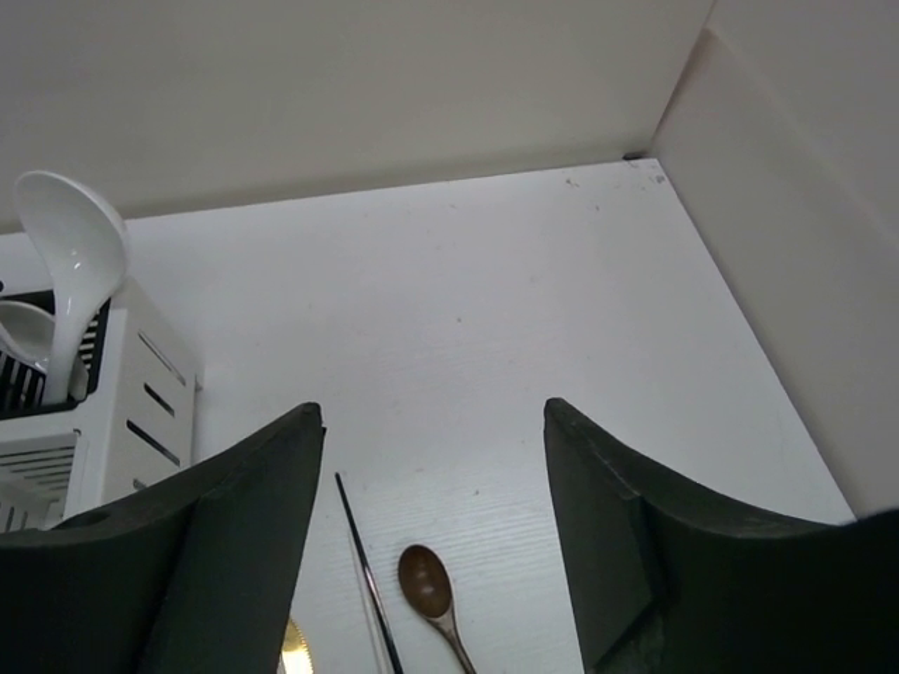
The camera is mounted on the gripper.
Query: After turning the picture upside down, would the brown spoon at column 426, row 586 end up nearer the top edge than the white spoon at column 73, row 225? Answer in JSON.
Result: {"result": "yes"}
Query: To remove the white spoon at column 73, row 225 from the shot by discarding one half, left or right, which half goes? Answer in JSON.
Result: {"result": "left"}
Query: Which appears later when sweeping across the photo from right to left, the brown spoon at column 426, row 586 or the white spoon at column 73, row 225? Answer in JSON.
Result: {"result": "the white spoon"}
